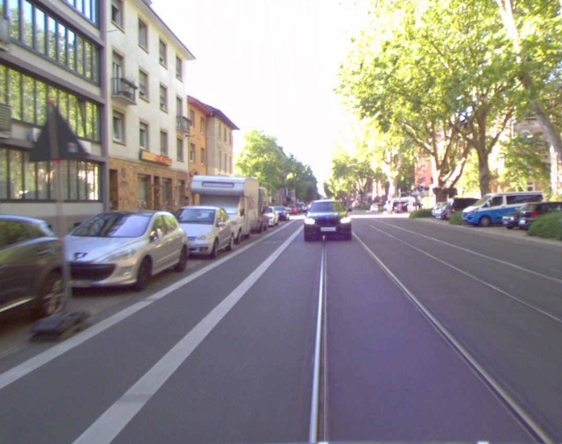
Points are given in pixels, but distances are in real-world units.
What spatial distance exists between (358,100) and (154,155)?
47.8 ft

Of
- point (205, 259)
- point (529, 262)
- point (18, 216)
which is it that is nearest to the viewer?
point (529, 262)

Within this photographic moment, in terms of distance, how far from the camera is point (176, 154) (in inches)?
1384

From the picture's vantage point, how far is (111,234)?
1099 centimetres

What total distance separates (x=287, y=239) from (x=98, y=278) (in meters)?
14.2

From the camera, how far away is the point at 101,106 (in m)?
23.7

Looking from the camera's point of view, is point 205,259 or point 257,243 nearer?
point 205,259

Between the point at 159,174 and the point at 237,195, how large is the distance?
1332 cm

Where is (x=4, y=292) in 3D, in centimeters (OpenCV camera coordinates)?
(-330, 85, 611)

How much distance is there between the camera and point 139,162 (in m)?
28.2

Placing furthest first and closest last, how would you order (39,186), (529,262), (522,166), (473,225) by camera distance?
(522,166)
(473,225)
(39,186)
(529,262)

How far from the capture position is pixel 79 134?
2234 centimetres

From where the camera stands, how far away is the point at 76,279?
7752mm

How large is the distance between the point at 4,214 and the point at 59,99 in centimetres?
619

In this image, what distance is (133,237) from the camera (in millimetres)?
9989

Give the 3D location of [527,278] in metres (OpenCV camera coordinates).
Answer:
(5.41, 1.22, 9.89)

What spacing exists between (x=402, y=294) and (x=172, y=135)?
2854 centimetres

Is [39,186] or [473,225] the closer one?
[39,186]

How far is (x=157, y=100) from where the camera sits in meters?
31.3

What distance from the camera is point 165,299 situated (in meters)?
9.06

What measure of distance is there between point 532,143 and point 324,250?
4132 cm

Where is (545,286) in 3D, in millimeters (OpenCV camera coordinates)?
(5152, 1257, 8740)

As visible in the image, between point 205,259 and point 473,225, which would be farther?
point 473,225
